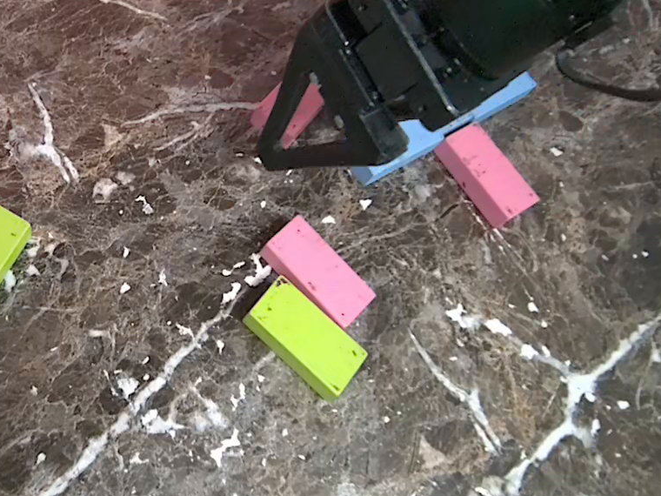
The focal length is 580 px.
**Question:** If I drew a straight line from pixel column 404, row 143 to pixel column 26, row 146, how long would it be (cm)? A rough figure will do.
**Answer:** 21

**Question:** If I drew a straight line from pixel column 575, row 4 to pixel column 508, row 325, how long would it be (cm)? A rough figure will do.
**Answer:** 19

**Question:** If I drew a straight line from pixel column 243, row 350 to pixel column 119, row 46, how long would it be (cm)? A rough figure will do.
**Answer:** 20

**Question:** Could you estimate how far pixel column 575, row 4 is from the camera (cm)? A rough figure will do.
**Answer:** 26

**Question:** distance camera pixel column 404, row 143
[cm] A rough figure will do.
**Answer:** 29

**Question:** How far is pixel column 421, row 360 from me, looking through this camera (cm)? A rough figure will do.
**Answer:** 37

